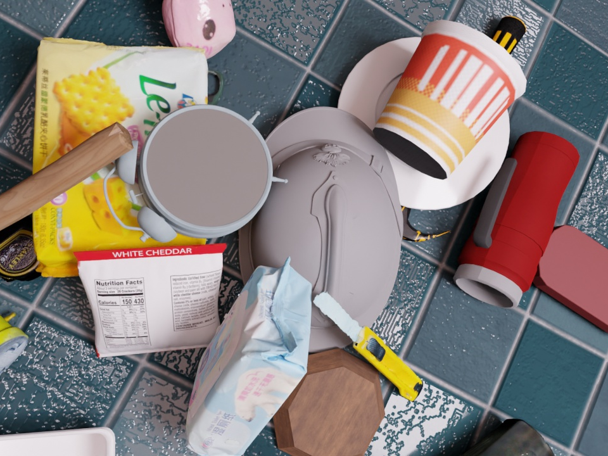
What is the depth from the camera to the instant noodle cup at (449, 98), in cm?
61.2
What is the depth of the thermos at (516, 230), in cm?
67.2
